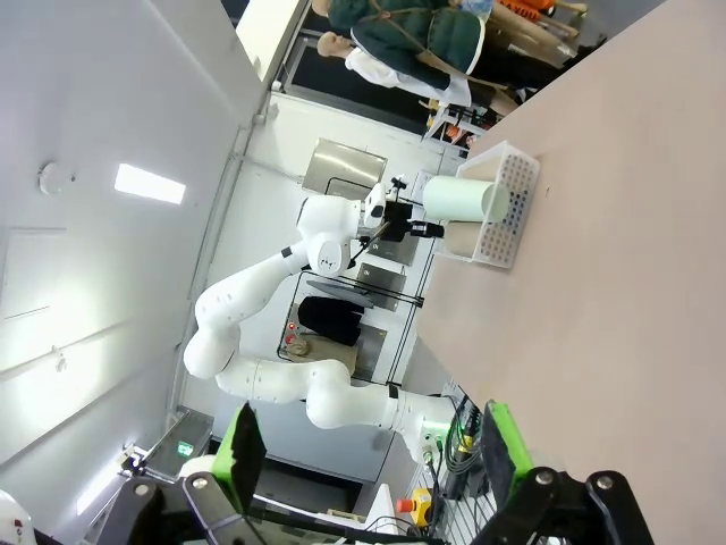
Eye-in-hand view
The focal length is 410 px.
Q1. depth of the point at x=64, y=501
A1. Around 1.95 metres

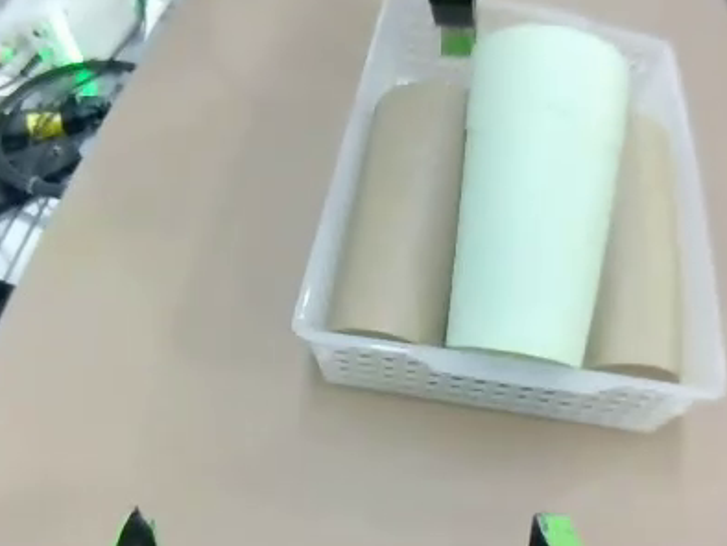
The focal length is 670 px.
Q2. depth of the point at x=683, y=545
A2. Around 0.31 metres

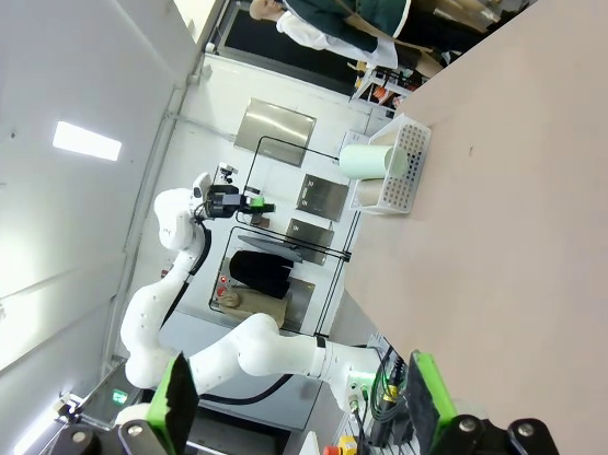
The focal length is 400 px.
Q3. depth of the point at x=124, y=203
A3. Around 3.41 metres

